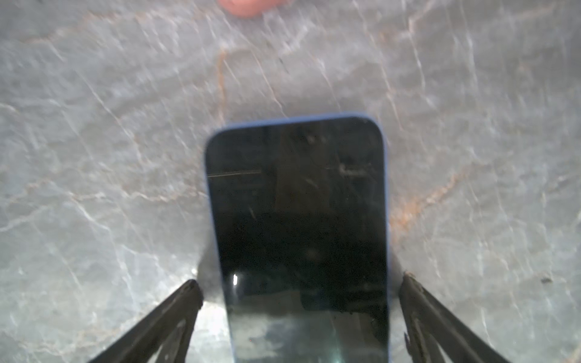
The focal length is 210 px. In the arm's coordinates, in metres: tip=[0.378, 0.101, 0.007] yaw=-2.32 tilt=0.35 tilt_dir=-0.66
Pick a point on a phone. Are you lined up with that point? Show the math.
Phone: pixel (297, 179)
Going straight down, the gripper lands at: (295, 291)
Offset right in the image ≈ 0.000 m
Offset up in the image ≈ 0.050 m
Image right, in the arm's axes = (cos(yaw), sin(yaw)) = (cos(-2.32), sin(-2.32)) = (-0.681, -0.732)
Image up, in the arm's axes = (-sin(yaw), cos(yaw)) = (0.732, -0.681)
Move = offset right · image right + offset up · image up = 0.000 · (-0.681, -0.732) + 0.050 · (0.732, -0.681) = (0.037, -0.034) m
Goal = tip + move = (0.378, 0.101) + (0.037, -0.034) = (0.415, 0.067) m
Length of the move = √(0.037² + (-0.034)²) = 0.050 m
Lined up (within 0.02 m)? 0.050 ≥ 0.02, so no
